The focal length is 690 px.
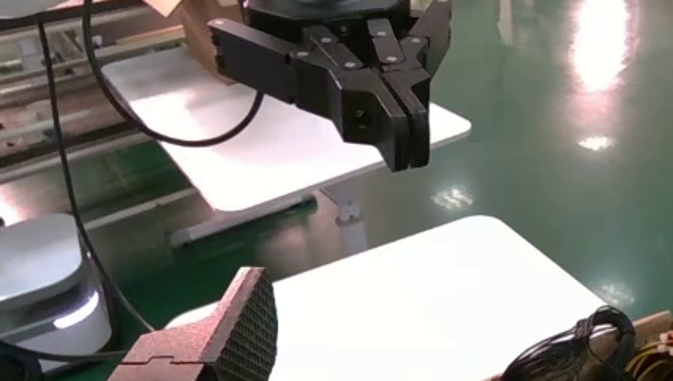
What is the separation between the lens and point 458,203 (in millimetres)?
2512

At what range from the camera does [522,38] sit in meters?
3.986

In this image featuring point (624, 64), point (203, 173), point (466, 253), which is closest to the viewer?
point (466, 253)

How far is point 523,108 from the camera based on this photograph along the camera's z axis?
123.86 inches

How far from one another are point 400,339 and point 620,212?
1.614 metres

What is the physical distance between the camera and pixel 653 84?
316.4 centimetres

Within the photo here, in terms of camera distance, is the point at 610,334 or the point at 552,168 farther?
the point at 552,168

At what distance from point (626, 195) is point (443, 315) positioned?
167.4cm

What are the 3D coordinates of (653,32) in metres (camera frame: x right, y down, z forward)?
(1.811, -0.911, 3.791)

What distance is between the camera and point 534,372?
465 millimetres

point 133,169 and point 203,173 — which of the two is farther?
point 133,169

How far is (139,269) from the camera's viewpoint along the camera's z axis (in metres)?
2.471

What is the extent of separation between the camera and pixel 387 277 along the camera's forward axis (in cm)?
107.8

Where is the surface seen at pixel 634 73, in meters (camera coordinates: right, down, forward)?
(1.492, -0.591, 3.324)

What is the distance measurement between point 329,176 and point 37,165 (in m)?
1.323

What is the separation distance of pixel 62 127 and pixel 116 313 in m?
0.619

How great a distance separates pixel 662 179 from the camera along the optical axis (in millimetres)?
2420

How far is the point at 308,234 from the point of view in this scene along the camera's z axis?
252.3 centimetres

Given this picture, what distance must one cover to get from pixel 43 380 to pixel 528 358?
184.2cm

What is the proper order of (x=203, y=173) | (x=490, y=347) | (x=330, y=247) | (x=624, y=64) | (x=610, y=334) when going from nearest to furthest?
1. (x=610, y=334)
2. (x=490, y=347)
3. (x=203, y=173)
4. (x=330, y=247)
5. (x=624, y=64)

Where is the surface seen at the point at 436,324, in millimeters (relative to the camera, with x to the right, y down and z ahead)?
(143, 190, 955)

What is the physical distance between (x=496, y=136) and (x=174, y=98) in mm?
1504

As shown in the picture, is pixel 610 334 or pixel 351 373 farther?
pixel 351 373
